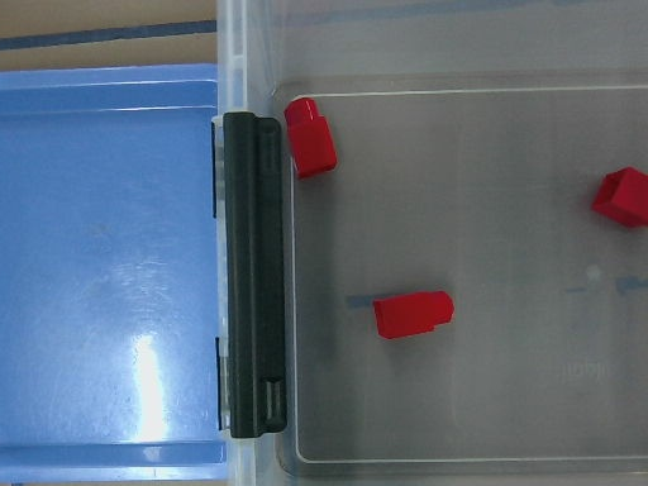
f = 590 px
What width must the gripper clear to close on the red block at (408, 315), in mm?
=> approximately 31 mm
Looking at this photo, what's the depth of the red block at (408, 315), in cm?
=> approximately 45.9 cm
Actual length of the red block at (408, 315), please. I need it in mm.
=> approximately 61 mm
